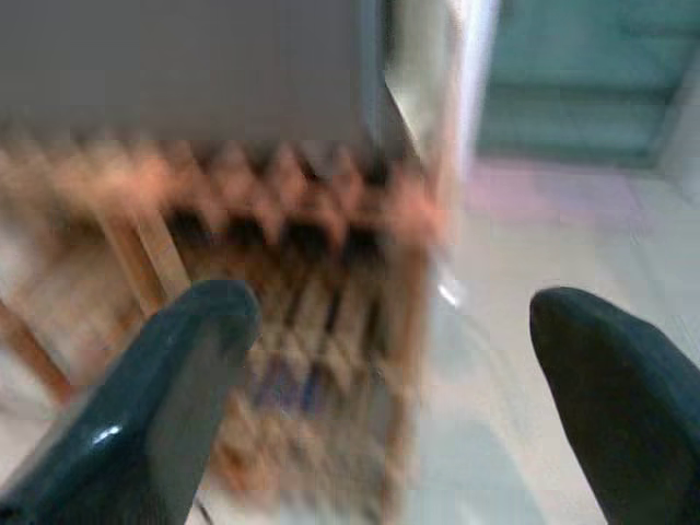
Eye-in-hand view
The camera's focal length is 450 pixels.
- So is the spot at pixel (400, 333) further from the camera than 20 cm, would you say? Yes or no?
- Yes.
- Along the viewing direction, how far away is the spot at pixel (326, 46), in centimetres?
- Its depth is about 29 cm.
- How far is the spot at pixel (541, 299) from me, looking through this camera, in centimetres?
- It's roughly 10 cm from the lens.
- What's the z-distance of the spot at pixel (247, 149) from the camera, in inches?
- Close to 14 in.
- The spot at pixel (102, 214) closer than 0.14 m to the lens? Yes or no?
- No.
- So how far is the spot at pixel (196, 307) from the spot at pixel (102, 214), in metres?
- I get 0.31 m.
